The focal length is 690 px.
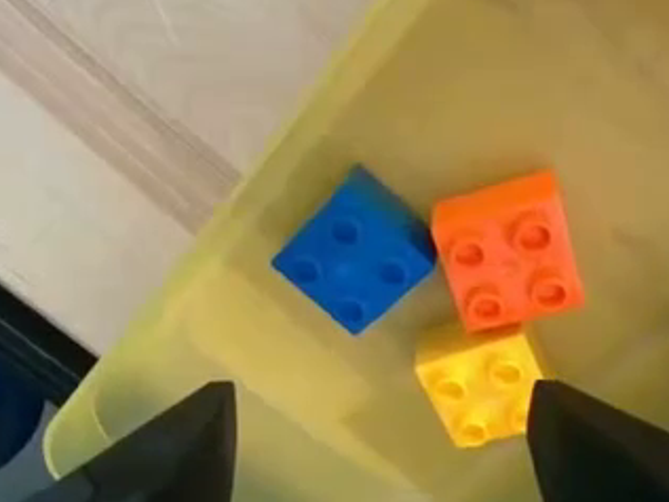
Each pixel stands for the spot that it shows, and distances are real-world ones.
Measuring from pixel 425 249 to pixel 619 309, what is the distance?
0.200 ft

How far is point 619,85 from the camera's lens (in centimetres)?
16.7

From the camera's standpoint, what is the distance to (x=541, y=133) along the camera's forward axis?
17.6cm

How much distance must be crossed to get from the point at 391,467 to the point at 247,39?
0.146 meters

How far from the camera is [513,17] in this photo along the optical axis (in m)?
0.166

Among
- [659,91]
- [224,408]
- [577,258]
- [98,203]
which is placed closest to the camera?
[224,408]

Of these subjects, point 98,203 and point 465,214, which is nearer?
point 465,214

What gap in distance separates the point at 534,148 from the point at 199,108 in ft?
0.296

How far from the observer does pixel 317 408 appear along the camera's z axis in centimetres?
22.8

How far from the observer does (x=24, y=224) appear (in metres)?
0.219

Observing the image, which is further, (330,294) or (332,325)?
(332,325)

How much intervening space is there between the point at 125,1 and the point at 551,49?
0.109 metres

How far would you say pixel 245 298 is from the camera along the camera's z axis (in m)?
0.214

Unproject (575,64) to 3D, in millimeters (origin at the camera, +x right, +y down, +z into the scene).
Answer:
(58, -44, 167)

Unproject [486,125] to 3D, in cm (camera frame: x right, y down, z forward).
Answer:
(3.9, -3.2, 17.7)

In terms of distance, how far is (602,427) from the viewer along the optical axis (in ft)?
0.288

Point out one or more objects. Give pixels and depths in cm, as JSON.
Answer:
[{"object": "yellow block", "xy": [478, 384], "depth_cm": 18.6}, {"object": "orange block", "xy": [511, 249], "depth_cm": 16.7}, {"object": "blue block", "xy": [353, 256], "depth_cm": 17.5}]

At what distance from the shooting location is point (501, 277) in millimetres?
169
